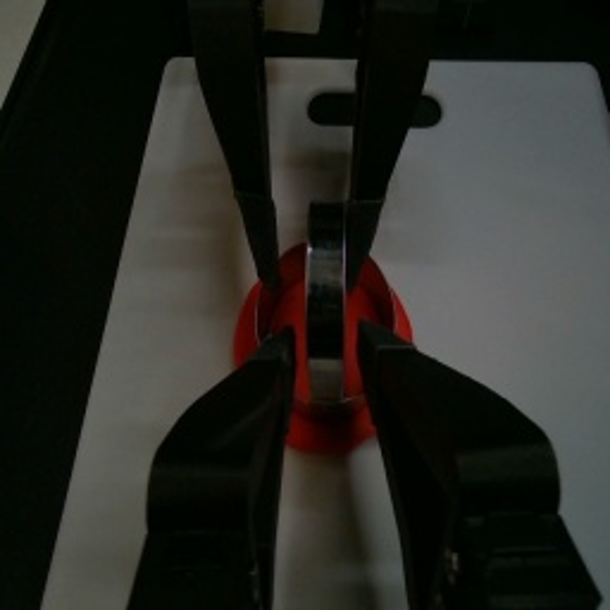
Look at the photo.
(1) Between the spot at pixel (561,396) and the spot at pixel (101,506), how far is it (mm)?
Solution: 213 mm.
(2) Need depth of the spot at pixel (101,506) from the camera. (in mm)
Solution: 165 mm.
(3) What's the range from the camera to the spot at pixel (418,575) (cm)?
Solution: 10.1 cm.
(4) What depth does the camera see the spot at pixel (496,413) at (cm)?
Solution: 8.1 cm.
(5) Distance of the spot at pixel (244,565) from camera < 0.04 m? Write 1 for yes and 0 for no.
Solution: 0
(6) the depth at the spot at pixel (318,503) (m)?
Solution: 0.162 m.
